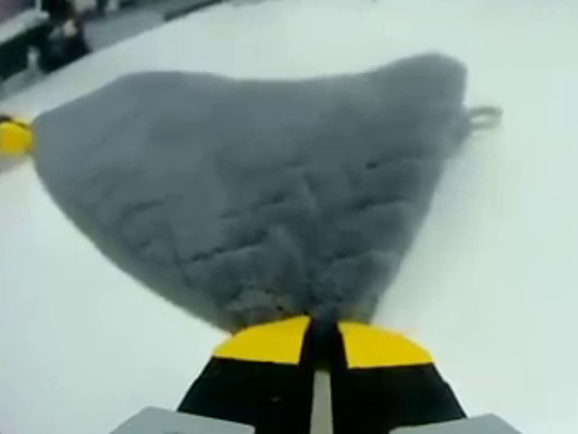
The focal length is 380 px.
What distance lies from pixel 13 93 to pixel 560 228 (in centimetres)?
90.8

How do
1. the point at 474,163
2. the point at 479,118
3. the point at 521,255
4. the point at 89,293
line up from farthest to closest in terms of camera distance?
the point at 479,118 → the point at 474,163 → the point at 89,293 → the point at 521,255

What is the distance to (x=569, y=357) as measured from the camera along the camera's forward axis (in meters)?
0.100

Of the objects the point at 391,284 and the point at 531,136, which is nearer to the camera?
the point at 391,284

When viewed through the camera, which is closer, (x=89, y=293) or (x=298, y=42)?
(x=89, y=293)

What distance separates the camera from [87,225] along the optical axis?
212 millimetres

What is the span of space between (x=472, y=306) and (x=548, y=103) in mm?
200

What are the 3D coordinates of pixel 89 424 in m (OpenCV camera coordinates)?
(-0.072, 0.079, 0.113)

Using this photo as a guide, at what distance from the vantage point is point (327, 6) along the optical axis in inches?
27.20

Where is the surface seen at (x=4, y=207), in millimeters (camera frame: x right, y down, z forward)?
(-230, 4, 248)

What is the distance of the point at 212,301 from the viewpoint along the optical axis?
0.153 m

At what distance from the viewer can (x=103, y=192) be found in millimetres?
230

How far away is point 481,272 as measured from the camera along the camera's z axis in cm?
14.0

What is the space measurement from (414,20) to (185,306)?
0.518 m

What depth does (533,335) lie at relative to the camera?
112 mm

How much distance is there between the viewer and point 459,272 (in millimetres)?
143

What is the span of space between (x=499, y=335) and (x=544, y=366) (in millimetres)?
21
